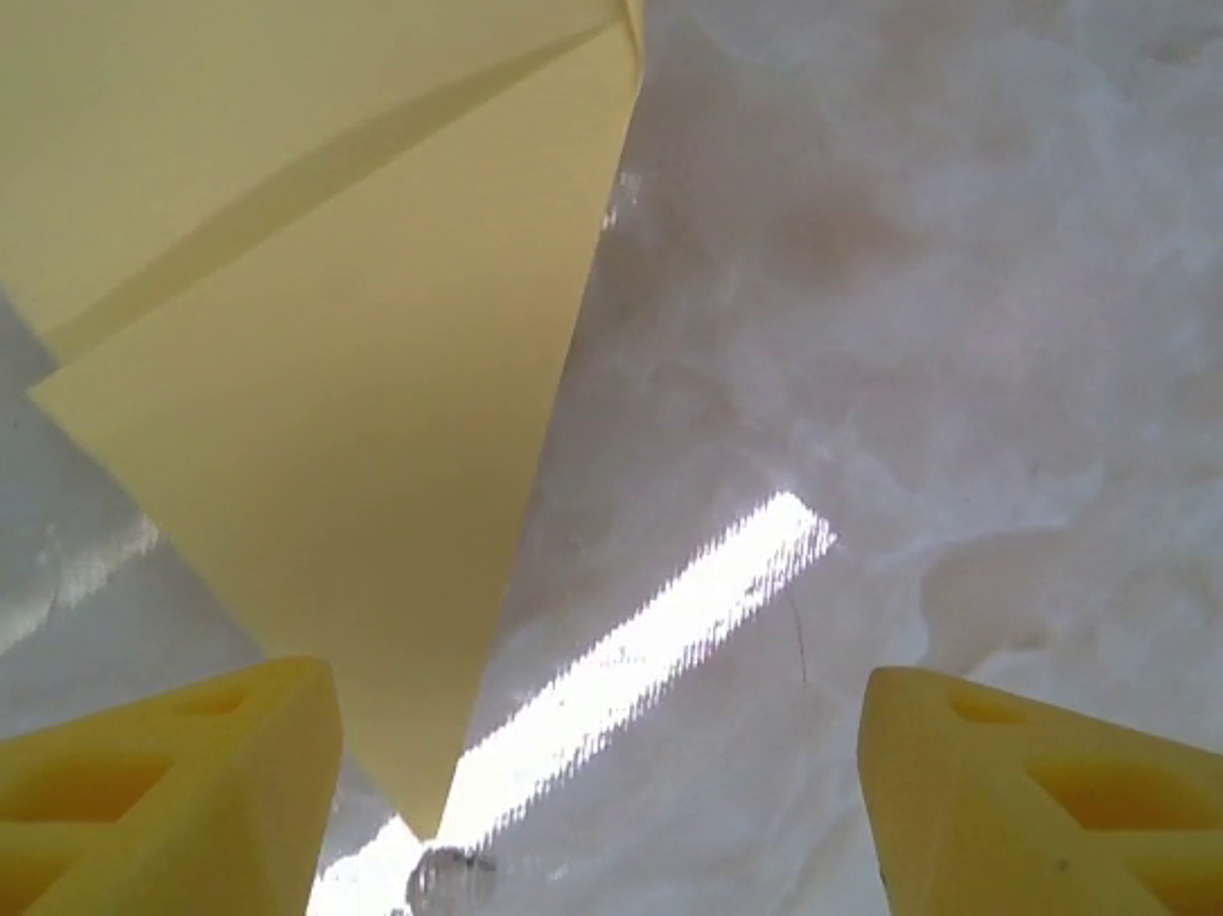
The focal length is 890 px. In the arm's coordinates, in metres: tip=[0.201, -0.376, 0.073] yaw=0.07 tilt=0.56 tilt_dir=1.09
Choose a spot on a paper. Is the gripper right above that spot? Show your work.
Paper: pixel (265, 113)
Spot straight below the gripper: (493, 589)
Error right in the picture ≈ -0.037 m
Error up in the picture ≈ 0.077 m
Picture right, in the arm's axes = (cos(yaw), sin(yaw)) = (cos(0.07), sin(0.07)) = (0.998, 0.070)
Picture up, in the arm's axes = (-sin(yaw), cos(yaw)) = (-0.070, 0.998)
Move = error right × picture right + error up × picture up = -0.037 × (0.998, 0.070) + 0.077 × (-0.070, 0.998) = (-0.042, 0.074) m
New position = tip + move = (0.201, -0.376) + (-0.042, 0.074) = (0.159, -0.302) m
Distance to move = √((-0.042)² + 0.074²) = 0.085 m
Lined up (within 0.02 m)? 0.085 ≥ 0.02, so no
